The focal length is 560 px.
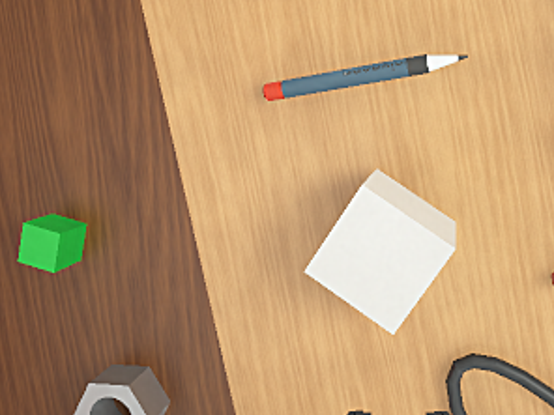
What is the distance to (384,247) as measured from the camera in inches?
8.89

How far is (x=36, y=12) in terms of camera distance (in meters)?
0.303

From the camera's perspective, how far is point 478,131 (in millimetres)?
247

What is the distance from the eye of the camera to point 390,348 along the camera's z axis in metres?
0.282

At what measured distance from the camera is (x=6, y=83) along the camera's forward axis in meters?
0.318

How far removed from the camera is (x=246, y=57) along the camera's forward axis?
273 mm

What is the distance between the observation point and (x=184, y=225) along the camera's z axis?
0.994 ft

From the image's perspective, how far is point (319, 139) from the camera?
0.888 feet
